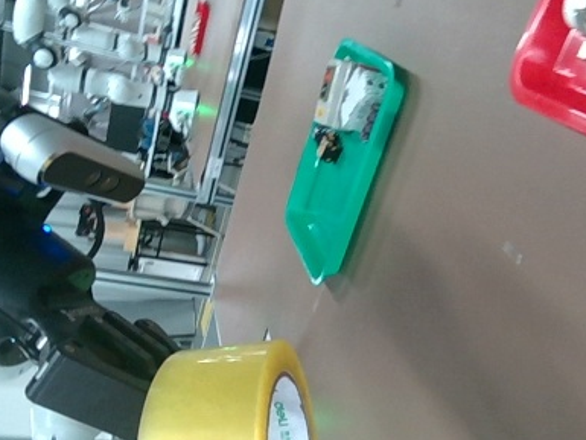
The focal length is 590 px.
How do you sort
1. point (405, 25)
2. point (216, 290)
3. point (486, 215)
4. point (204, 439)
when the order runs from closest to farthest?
point (204, 439)
point (486, 215)
point (405, 25)
point (216, 290)

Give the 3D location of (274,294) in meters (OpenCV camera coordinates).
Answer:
(-0.035, 0.149, 1.165)

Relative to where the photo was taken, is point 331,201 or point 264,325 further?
point 264,325

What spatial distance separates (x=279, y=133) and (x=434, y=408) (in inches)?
34.41

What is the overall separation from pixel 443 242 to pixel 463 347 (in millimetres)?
121

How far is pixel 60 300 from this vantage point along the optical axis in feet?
1.16

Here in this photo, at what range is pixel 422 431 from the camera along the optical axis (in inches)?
23.04

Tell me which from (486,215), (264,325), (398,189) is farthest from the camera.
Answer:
(264,325)

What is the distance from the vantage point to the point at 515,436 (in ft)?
1.51

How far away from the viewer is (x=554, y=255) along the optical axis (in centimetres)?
45.9

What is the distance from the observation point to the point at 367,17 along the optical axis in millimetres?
949

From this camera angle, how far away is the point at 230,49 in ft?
7.21

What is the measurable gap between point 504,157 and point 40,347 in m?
0.42

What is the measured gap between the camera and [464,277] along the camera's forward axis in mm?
570

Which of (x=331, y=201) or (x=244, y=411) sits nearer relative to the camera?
(x=244, y=411)

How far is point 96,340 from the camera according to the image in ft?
1.13

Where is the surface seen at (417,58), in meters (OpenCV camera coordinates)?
(0.159, -0.204, 0.757)

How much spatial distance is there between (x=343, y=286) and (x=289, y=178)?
0.40 meters

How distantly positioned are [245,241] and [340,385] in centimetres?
71.9

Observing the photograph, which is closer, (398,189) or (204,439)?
(204,439)

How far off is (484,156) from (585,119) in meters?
0.15

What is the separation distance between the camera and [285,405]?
294 millimetres

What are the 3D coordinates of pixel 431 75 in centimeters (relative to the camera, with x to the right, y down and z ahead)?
(16.6, -17.3, 71.2)
